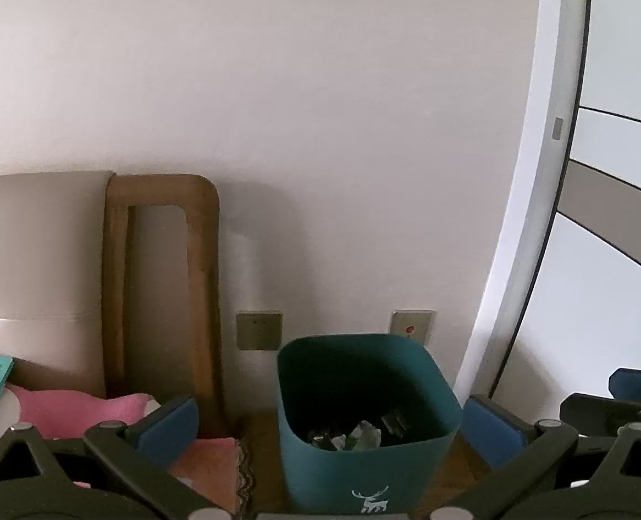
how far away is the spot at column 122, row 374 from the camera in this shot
607 millimeters
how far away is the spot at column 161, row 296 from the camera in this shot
598 millimeters
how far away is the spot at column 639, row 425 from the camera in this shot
75 millimeters
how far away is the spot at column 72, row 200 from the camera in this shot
509 millimeters
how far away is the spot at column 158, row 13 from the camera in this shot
496 millimeters
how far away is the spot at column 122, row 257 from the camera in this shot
556 millimeters
